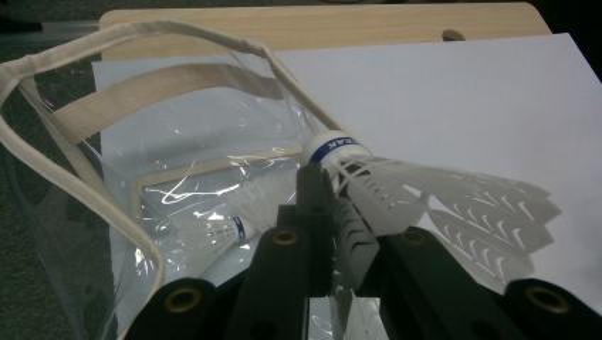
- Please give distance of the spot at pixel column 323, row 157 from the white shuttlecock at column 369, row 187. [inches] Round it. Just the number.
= 2
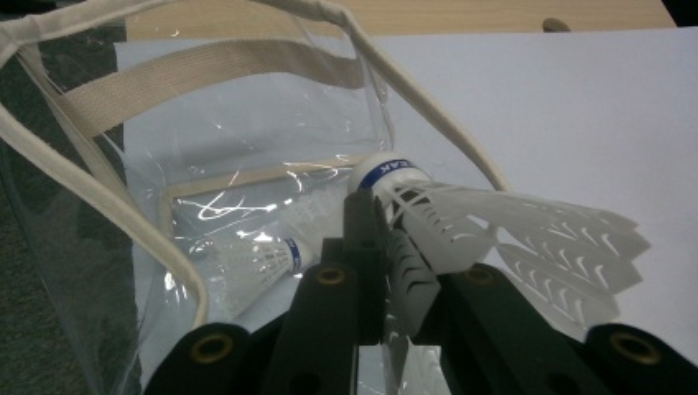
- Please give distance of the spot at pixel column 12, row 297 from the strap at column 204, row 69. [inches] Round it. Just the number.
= 40
